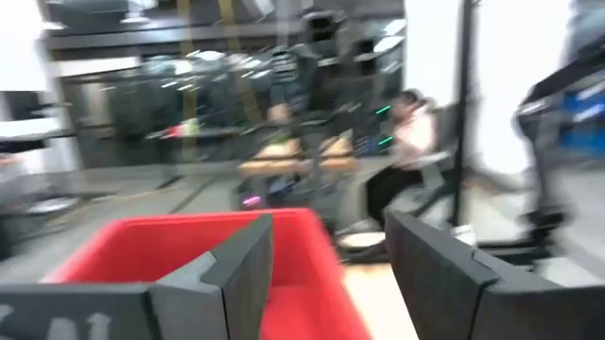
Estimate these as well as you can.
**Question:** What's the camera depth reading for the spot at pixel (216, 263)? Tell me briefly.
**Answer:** Maybe 0.07 m.

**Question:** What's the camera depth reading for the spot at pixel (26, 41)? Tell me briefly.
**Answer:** Maybe 4.14 m.

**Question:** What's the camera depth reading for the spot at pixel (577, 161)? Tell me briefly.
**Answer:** Maybe 4.36 m.

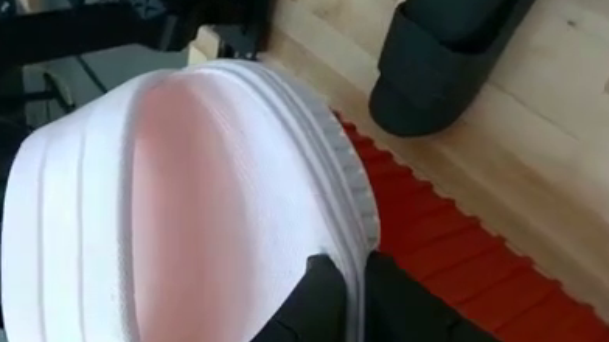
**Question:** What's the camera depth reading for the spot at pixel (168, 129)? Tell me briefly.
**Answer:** Maybe 0.14 m.

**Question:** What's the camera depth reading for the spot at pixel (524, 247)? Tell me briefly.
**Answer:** Maybe 0.47 m.

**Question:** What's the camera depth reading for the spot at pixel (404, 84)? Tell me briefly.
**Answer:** Maybe 0.48 m.

